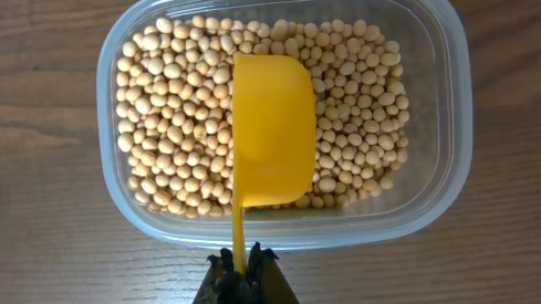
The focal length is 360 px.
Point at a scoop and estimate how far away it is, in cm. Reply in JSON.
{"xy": [273, 96], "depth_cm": 13.3}
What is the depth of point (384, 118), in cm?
17.9
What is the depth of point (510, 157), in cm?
21.0
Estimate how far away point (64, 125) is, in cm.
24.5
